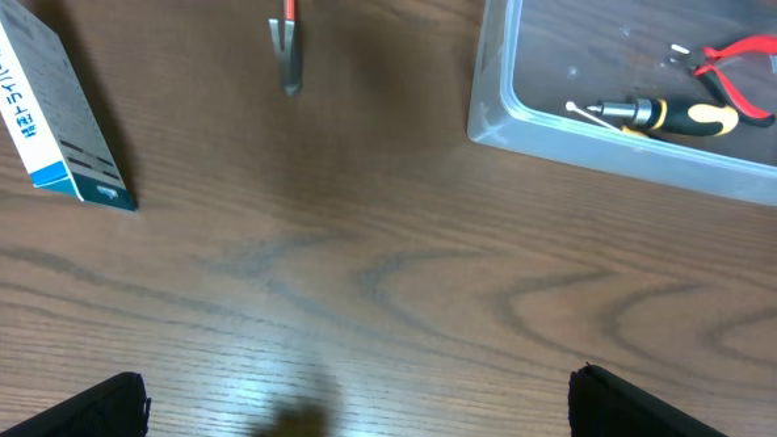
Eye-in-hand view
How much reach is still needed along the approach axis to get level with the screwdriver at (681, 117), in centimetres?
The screwdriver at (681, 117) is 28.5 centimetres ahead.
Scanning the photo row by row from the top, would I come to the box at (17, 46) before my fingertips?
Yes.
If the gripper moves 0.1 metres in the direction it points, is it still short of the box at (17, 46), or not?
yes
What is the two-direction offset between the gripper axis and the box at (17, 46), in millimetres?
Shift 205 millimetres to the left and 63 millimetres up.
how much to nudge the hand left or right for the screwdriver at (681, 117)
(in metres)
Around 0.265 metres to the right.
